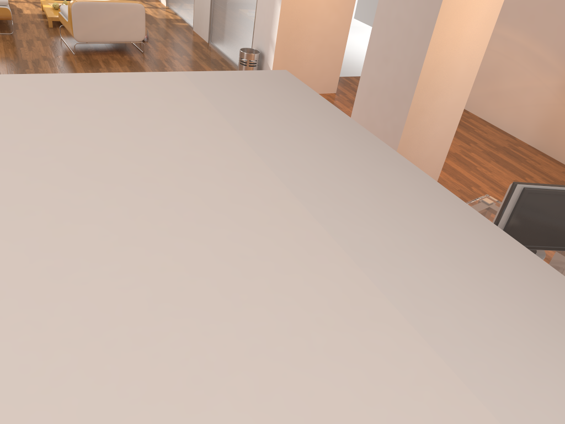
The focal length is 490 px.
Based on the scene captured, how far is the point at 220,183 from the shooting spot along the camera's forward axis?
0.94ft

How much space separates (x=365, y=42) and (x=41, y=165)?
530 inches

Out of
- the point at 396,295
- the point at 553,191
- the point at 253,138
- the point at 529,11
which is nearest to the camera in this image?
the point at 396,295

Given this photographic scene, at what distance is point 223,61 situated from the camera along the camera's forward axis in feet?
22.6

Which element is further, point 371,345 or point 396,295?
point 396,295

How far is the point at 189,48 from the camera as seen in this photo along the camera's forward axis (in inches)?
282

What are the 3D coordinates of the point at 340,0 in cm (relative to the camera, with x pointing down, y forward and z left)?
(-249, 575, -68)

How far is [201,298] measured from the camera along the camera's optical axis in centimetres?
21

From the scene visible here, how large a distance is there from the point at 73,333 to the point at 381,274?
14cm

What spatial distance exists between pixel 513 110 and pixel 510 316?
657 cm

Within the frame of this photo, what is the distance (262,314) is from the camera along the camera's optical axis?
0.20m

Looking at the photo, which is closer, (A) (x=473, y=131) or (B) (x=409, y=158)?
(B) (x=409, y=158)

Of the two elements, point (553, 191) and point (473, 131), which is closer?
point (553, 191)

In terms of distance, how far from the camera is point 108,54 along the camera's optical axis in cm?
642

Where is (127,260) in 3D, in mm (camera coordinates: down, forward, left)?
(22, 218, 69)

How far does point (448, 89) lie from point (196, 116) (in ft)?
13.2

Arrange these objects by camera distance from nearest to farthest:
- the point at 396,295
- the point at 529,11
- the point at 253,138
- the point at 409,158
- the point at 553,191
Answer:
1. the point at 396,295
2. the point at 253,138
3. the point at 553,191
4. the point at 409,158
5. the point at 529,11

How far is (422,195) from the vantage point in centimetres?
31

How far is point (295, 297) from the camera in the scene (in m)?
0.21

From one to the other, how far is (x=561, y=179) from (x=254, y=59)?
3700 mm

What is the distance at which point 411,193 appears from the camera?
309 mm

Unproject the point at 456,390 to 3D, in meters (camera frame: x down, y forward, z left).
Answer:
(0.07, 0.19, -0.07)

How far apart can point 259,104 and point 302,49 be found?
5.79 meters
